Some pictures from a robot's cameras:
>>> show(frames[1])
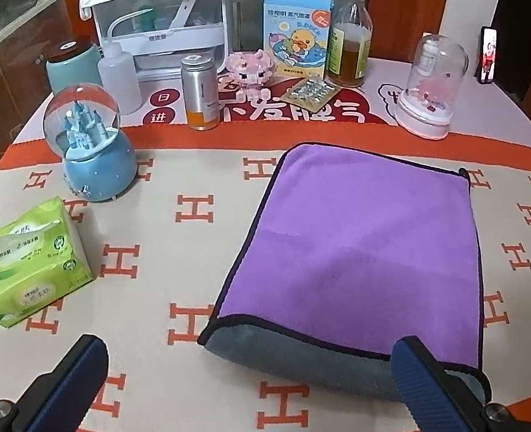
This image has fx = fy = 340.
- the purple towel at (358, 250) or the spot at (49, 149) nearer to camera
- the purple towel at (358, 250)
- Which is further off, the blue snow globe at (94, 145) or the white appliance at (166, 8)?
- the white appliance
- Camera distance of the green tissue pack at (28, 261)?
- 284 millimeters
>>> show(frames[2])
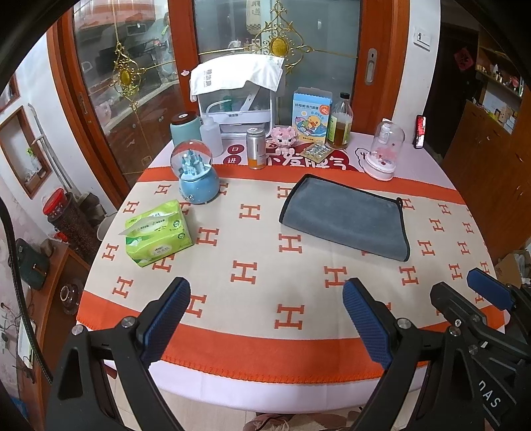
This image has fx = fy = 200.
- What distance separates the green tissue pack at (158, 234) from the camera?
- 360 millimeters
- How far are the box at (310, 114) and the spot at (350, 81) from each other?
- 288 millimeters
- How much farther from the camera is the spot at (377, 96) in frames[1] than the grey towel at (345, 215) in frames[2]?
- 170 millimeters
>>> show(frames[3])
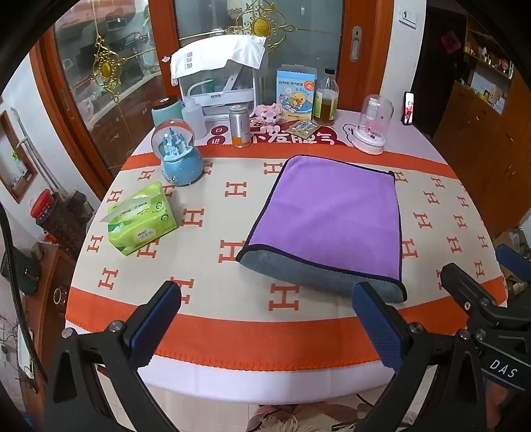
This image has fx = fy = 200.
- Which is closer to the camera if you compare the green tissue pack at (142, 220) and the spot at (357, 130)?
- the green tissue pack at (142, 220)
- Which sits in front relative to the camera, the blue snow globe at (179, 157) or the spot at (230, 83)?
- the blue snow globe at (179, 157)
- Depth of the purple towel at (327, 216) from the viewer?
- 387 millimeters
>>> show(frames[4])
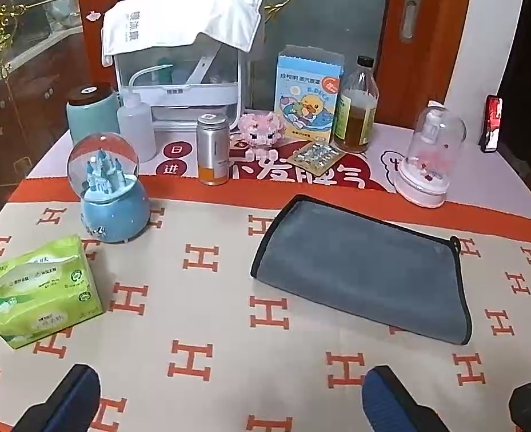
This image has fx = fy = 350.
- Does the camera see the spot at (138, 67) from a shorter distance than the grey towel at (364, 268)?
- no
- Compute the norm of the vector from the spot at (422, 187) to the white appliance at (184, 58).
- 494 millimeters
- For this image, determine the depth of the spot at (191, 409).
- 313 millimeters
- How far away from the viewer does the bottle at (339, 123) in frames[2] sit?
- 567 millimeters
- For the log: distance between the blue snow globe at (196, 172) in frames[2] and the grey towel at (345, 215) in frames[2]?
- 356 millimeters
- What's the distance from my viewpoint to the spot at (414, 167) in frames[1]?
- 466 millimeters
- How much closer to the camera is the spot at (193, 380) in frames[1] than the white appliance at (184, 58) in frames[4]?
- 341 millimeters
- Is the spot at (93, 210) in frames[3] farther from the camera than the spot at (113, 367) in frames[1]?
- yes
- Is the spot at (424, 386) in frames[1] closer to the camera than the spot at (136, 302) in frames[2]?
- yes
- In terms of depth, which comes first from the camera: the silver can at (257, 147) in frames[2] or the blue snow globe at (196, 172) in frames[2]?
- the blue snow globe
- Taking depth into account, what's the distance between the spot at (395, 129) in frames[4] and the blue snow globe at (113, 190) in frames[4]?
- 690 millimeters
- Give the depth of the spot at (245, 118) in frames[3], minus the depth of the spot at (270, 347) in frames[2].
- 180 millimeters
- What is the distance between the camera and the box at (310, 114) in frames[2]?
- 590 millimeters
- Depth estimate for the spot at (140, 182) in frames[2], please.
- 567 millimeters
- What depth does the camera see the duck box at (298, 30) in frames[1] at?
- 562 millimeters
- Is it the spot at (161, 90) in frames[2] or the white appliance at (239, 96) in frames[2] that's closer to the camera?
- the white appliance at (239, 96) in frames[2]
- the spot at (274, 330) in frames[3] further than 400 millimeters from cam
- no
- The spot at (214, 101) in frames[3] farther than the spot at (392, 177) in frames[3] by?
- 109 millimeters
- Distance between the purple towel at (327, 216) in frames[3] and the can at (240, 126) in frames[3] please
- 313 millimeters
